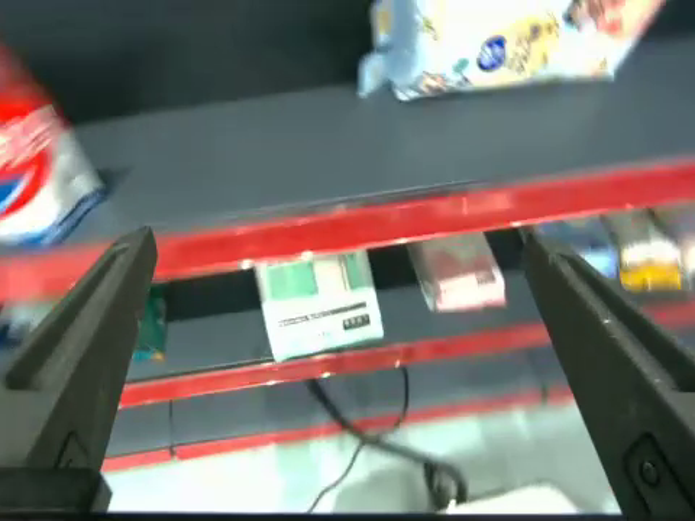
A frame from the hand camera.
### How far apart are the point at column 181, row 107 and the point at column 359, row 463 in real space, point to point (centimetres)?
About 95.2cm.

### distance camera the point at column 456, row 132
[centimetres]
About 42.8cm.

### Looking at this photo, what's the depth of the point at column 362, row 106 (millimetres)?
About 445mm.

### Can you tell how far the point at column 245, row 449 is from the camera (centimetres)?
About 105.2cm.

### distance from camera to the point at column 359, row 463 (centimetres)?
About 113.2cm.

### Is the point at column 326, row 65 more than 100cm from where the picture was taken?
No.

